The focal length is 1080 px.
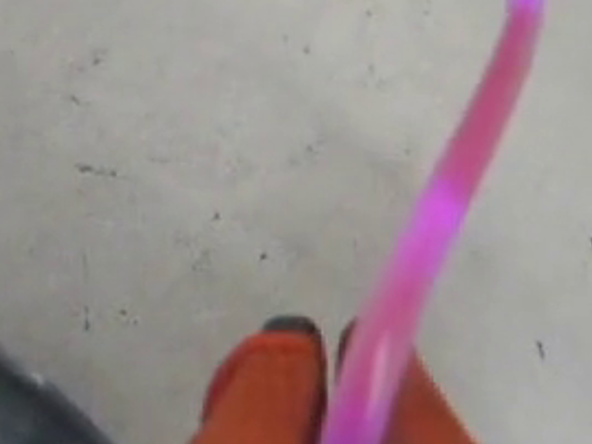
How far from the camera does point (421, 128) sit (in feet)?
1.115

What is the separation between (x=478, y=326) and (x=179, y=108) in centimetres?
11.1

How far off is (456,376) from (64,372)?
112 millimetres

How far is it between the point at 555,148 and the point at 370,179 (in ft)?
0.208

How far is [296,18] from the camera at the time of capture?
1.113 feet

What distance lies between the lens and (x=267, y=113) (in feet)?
1.085

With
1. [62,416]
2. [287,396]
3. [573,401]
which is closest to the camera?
[287,396]

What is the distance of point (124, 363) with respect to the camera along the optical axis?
30.7 centimetres

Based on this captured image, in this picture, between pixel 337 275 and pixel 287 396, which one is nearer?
pixel 287 396

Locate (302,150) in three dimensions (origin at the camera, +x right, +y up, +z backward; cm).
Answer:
(0.2, 2.2, -33.1)

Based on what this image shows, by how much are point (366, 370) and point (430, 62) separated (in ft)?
0.834

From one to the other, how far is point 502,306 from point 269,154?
3.33 inches

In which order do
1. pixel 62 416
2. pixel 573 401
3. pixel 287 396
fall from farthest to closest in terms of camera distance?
1. pixel 573 401
2. pixel 62 416
3. pixel 287 396

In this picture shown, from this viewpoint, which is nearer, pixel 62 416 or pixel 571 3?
pixel 62 416

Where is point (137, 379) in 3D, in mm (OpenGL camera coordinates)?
(-43, -43, -307)

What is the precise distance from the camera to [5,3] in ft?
1.054

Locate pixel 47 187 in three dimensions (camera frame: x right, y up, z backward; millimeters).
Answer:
(-71, 10, -313)

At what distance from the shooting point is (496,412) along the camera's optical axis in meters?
0.325

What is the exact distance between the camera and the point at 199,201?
1.052 feet

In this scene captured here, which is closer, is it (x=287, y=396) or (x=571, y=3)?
(x=287, y=396)

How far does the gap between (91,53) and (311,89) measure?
6.8 cm

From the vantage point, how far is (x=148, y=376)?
0.307m

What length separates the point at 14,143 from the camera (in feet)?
1.028
